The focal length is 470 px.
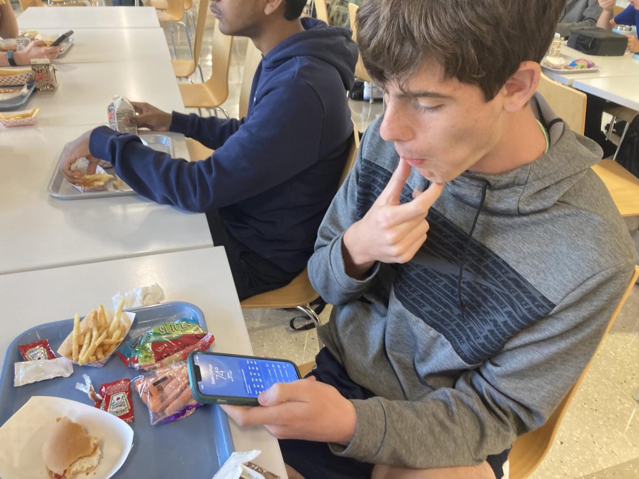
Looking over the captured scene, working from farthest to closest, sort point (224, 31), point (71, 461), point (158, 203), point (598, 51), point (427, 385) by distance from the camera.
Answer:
point (598, 51) > point (224, 31) > point (158, 203) > point (427, 385) > point (71, 461)

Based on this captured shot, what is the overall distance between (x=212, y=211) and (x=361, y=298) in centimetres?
71

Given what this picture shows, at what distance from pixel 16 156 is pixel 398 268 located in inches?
39.8

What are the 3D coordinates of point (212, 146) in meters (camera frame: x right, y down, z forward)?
(-0.35, -0.31, 1.55)

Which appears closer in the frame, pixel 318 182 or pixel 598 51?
pixel 318 182

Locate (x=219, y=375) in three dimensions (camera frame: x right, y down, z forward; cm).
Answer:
(-14, 18, 63)

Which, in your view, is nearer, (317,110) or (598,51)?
(317,110)

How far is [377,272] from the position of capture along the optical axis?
0.84 m

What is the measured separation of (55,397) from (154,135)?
2.98 feet

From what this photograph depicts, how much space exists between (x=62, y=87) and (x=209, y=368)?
4.66 ft

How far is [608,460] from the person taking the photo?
1.43 m

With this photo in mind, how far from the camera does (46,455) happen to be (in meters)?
0.56

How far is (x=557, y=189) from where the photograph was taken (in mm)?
655

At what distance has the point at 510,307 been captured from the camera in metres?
0.70

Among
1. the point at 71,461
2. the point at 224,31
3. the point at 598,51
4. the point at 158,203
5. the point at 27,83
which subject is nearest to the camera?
the point at 71,461

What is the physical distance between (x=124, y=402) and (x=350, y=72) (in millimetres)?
922

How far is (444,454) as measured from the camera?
0.71 meters

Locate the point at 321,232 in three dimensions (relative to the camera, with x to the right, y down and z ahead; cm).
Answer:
(0, -1, 98)

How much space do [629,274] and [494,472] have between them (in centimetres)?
39

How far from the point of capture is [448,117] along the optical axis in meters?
0.59

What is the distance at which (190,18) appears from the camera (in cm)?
513

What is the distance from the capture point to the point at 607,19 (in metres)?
3.13

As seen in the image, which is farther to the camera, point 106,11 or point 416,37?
point 106,11
